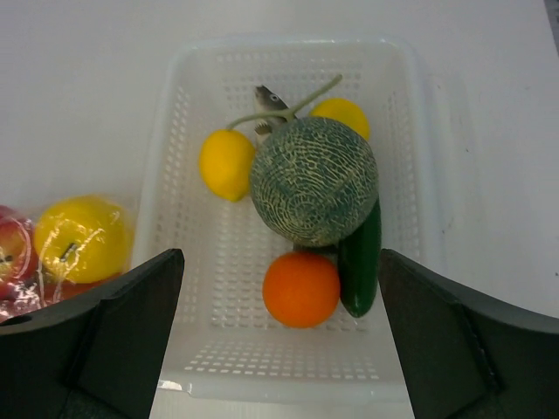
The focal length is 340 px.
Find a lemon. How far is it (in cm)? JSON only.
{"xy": [228, 152], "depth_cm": 36.0}
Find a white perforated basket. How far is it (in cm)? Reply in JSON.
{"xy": [230, 351], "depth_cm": 33.8}
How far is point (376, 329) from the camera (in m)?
0.34
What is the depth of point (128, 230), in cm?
31.1
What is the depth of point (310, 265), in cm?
31.3
